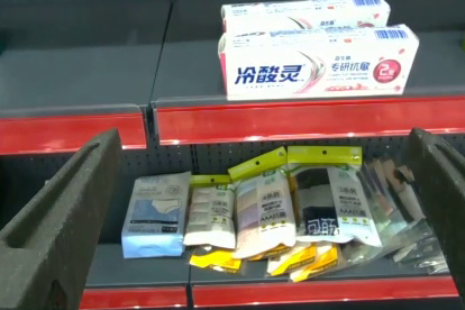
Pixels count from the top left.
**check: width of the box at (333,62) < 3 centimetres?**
Nope.

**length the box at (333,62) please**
About 18.2 centimetres.

